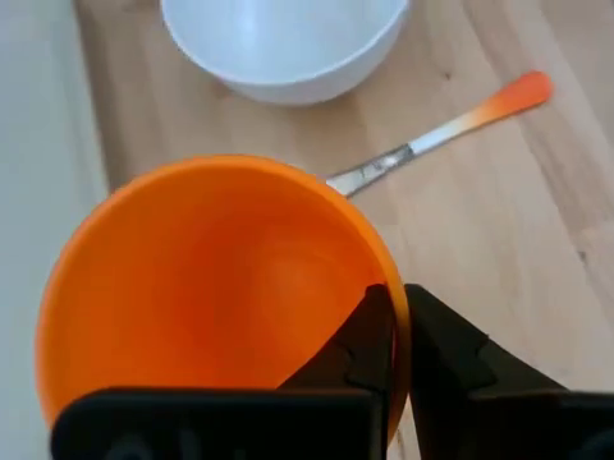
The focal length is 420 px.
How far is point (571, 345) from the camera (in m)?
0.23
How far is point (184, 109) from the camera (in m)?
0.30
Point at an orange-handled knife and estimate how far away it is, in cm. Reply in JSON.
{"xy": [528, 91], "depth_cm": 26.8}
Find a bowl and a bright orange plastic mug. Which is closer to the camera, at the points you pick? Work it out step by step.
Bowl: at (292, 50), depth ≈ 28.6 cm
Bright orange plastic mug: at (218, 267), depth ≈ 13.5 cm
Comparison: 13.5 < 28.6
Answer: bright orange plastic mug
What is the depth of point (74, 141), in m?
0.31
